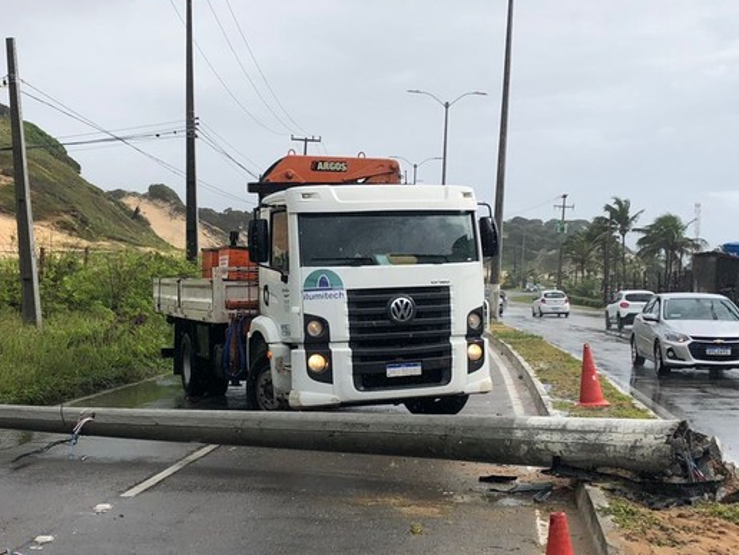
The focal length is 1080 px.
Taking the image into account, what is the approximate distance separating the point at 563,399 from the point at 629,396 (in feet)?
4.82

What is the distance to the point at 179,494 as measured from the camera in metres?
9.37

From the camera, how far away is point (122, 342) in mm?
22631

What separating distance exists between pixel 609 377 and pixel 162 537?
1316cm

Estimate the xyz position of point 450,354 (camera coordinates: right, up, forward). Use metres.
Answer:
(0.88, -0.85, 11.80)

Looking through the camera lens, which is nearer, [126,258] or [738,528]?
[738,528]

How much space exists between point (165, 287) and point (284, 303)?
7.04 m

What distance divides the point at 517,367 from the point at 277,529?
1394cm

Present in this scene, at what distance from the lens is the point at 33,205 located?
71.6 meters

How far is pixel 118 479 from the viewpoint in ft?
33.0

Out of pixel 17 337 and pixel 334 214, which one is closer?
pixel 334 214

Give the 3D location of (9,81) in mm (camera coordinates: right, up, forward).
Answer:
(-7516, 4072, 22985)

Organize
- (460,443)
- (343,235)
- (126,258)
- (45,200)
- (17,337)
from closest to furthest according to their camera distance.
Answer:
(460,443) → (343,235) → (17,337) → (126,258) → (45,200)

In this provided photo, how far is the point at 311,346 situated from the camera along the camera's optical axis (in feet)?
37.0

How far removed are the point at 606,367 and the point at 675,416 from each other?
7.83 meters

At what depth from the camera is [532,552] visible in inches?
288

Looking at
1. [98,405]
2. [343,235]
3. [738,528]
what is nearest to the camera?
[738,528]

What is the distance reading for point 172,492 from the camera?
9443 mm

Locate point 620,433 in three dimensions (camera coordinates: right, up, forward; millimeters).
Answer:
(2047, -1273, 8755)

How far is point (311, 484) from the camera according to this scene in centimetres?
990

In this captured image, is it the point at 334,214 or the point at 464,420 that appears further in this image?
the point at 334,214

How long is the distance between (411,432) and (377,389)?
181cm

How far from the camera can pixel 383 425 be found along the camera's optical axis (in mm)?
9859
